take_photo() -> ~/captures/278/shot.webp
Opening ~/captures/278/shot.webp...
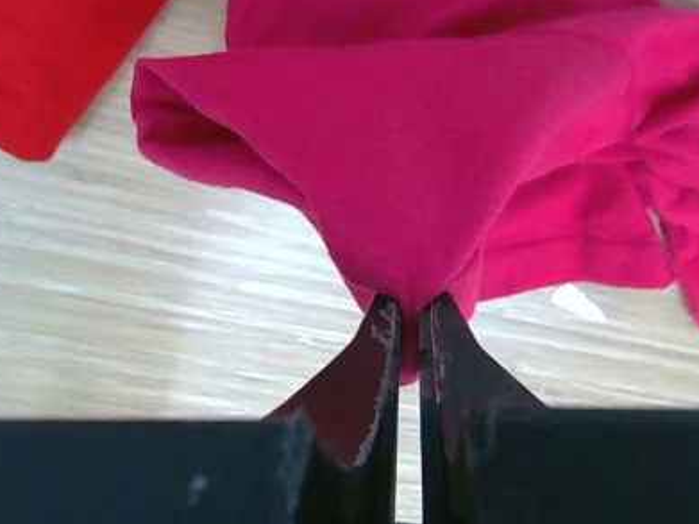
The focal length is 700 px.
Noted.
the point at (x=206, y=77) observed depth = 8 in
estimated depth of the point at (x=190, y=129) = 9 in
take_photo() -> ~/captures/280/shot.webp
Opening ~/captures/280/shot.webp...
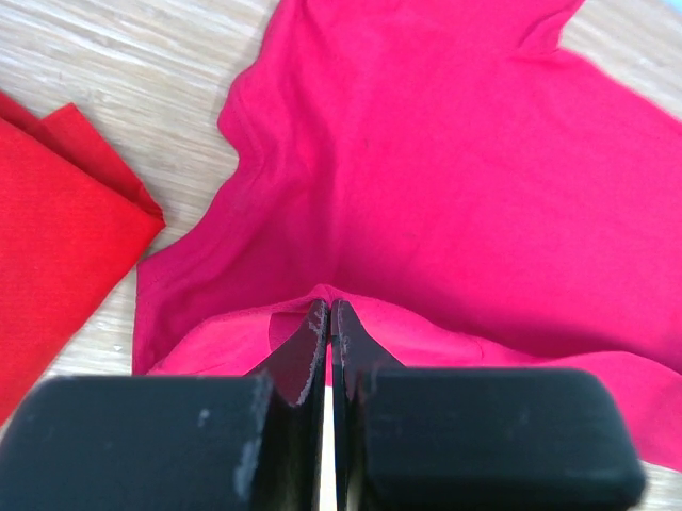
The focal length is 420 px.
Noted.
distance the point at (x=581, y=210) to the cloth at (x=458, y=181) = 5 in
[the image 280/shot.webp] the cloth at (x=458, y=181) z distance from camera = 13 in
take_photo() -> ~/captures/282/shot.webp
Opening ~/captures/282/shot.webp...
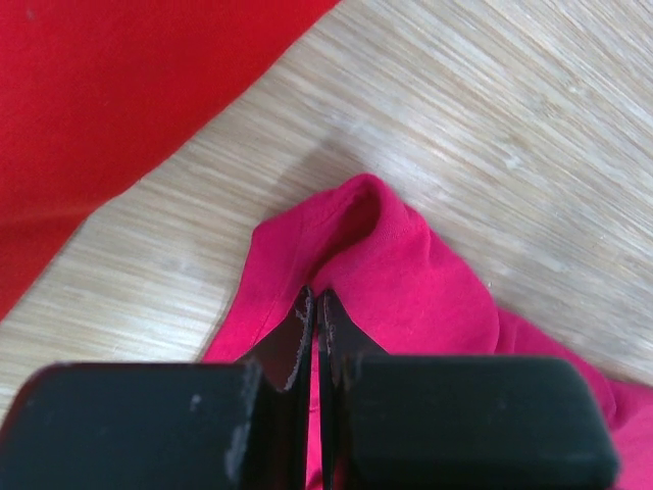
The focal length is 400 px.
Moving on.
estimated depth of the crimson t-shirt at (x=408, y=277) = 6 in
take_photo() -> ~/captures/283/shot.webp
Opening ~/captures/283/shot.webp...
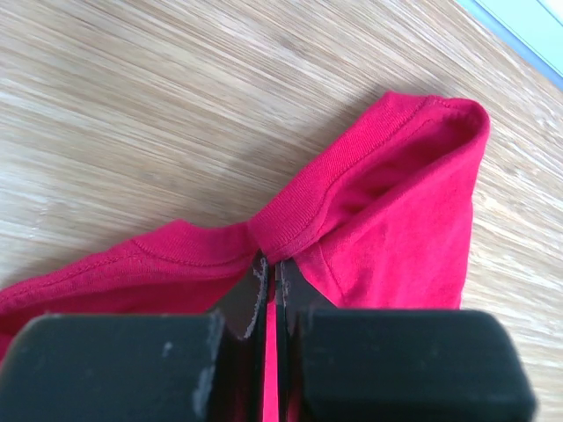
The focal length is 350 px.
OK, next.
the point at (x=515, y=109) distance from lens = 7 in
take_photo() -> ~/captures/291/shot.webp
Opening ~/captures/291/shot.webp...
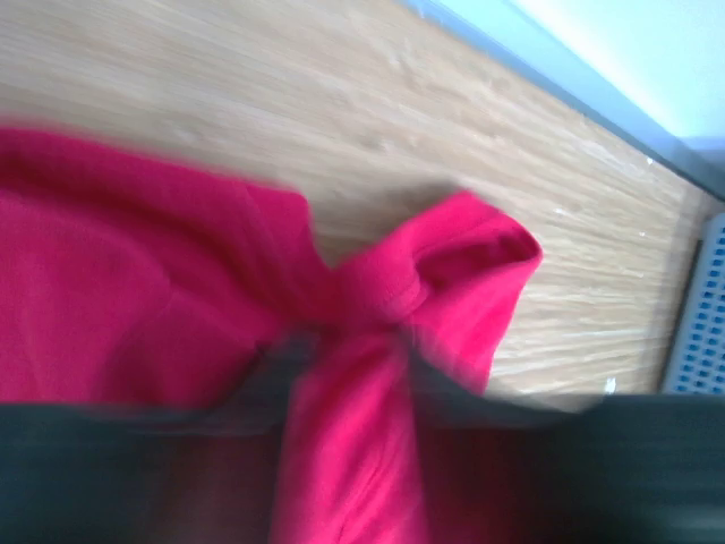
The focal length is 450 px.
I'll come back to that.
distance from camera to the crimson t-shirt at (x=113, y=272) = 5 in
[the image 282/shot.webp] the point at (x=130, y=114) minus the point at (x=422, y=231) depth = -2 in
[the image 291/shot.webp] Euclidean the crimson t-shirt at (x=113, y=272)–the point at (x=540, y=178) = 8 in
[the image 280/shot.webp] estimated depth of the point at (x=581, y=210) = 15 in
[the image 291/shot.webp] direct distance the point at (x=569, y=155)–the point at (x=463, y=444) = 10 in
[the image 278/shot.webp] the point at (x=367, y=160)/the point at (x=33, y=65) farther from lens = The point at (x=33, y=65)
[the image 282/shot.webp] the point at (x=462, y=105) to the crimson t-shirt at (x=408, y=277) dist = 3 in
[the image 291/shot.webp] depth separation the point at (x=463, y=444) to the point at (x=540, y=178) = 8 in
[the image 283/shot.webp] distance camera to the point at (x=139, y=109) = 5 in
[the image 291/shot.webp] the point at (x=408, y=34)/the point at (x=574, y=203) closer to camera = The point at (x=408, y=34)
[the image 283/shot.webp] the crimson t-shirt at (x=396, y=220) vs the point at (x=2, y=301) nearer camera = The point at (x=2, y=301)
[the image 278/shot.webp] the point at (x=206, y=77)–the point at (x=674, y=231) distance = 9 in
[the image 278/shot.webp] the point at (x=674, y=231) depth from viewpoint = 13 in
